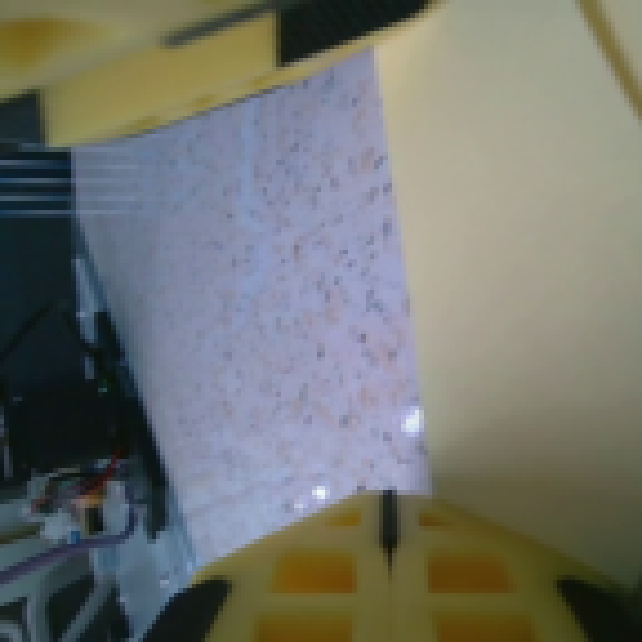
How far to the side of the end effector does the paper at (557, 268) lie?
19 millimetres right
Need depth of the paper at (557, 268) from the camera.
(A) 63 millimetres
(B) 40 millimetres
A
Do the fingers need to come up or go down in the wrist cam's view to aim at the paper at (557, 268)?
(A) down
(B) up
B
